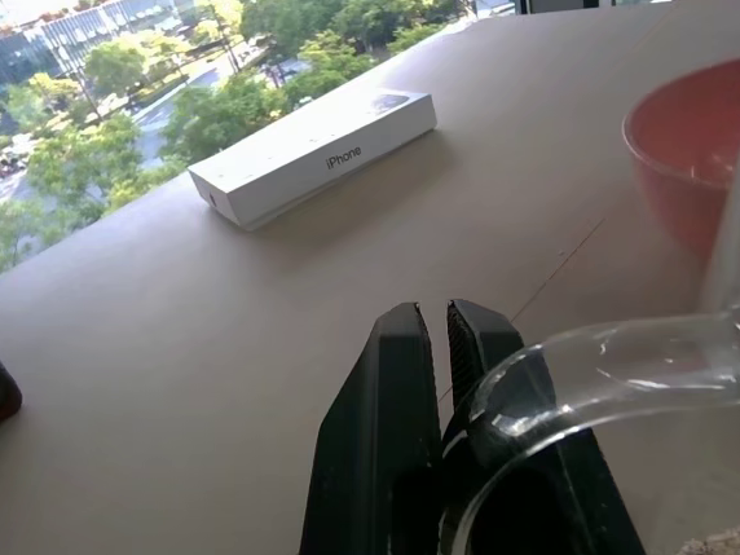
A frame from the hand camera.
Is it pixel [427, 118] or pixel [454, 219] that's farther from the camera?
Between pixel [427, 118] and pixel [454, 219], the one lying at greater depth is pixel [427, 118].

Is it pixel [352, 241] or pixel [166, 192] that's farther from the camera?
Between pixel [352, 241] and pixel [166, 192], the one lying at greater depth is pixel [166, 192].

Is it pixel [573, 86] or pixel [424, 220] that's farther from the camera?
Between pixel [573, 86] and pixel [424, 220], the one lying at greater depth is pixel [573, 86].

What's the z-distance of pixel [589, 286] from the camera? A rough figure will do.
The depth at pixel [589, 286] is 21 centimeters.

What's the 3D distance pixel [427, 118] to pixel [454, 219]? A rough figure will do.
The Euclidean distance from pixel [427, 118] to pixel [454, 219] measures 14 centimeters.

